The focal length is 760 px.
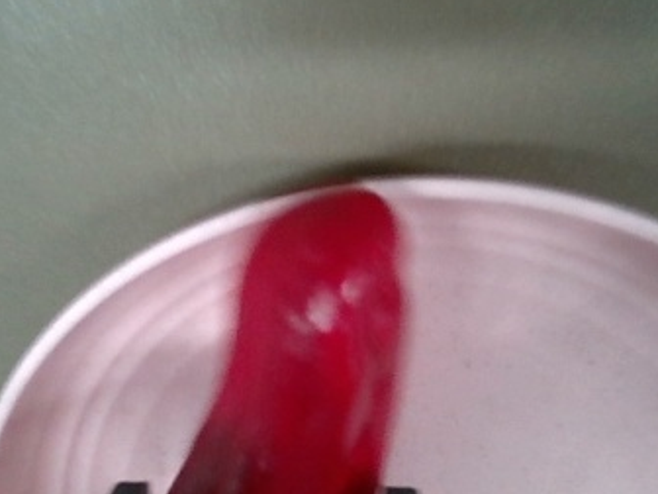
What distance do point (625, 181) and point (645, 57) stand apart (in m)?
0.024

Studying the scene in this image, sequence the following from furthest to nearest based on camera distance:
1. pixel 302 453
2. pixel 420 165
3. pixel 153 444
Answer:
pixel 153 444 > pixel 420 165 > pixel 302 453

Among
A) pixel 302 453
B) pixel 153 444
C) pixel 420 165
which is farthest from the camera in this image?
pixel 153 444

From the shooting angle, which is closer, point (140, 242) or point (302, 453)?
point (302, 453)

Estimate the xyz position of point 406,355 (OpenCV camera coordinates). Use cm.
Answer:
(1.6, 2.3, 16.1)

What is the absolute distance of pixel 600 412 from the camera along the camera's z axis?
16.2 cm

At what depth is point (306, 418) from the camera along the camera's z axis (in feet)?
0.419

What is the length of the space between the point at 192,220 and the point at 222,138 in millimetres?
19

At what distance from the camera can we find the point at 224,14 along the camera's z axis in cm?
14.7

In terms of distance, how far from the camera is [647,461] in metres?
0.165

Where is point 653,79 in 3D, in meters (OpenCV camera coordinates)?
(0.061, -0.031, 0.144)

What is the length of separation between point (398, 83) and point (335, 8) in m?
0.018

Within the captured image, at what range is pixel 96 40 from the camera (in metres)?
0.151

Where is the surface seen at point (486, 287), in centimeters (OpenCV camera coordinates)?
(3.1, 0.8, 15.2)

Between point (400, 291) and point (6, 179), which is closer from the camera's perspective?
point (400, 291)

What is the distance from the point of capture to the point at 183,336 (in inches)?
6.38

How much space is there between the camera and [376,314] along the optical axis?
12.9 centimetres

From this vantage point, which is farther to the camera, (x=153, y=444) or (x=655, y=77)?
(x=153, y=444)

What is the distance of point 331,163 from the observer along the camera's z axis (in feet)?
0.509

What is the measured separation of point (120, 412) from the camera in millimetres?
168

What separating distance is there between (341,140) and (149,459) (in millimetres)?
87

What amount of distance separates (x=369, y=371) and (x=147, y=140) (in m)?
0.068

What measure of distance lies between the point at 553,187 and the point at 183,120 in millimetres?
76
